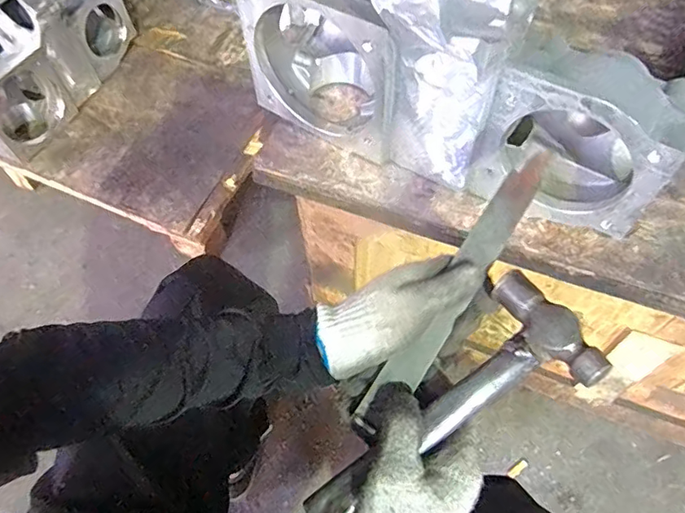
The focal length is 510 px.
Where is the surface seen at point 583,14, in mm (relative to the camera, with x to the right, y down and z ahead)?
(375, -377, 792)

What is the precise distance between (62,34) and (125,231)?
1.610 ft

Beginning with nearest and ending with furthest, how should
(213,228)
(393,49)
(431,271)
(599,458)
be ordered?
(431,271) < (393,49) < (599,458) < (213,228)

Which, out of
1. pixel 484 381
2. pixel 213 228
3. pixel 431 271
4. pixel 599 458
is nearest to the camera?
pixel 484 381

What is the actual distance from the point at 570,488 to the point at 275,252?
0.794m

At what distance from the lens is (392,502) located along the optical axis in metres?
0.311

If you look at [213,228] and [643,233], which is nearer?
[643,233]

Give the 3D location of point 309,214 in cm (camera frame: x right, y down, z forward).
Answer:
(-5.3, -6.9, 84.1)

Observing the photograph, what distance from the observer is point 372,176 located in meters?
0.633

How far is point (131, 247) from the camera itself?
4.078 ft

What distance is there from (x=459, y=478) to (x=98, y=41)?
1489mm

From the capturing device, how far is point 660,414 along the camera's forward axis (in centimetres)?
93.5

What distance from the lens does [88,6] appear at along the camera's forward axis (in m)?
1.221

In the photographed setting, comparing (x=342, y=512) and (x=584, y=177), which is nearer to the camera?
(x=342, y=512)

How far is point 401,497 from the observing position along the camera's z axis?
0.311 meters

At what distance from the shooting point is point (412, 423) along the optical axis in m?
0.335

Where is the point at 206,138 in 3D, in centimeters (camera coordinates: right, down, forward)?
(-33.7, -29.4, 127.1)

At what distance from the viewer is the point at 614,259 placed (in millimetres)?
548

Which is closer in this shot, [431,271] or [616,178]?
[431,271]

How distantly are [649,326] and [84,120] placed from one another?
1.330m

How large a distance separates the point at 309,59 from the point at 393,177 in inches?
8.04

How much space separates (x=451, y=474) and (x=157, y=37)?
4.911 feet

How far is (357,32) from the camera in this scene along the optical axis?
503 millimetres
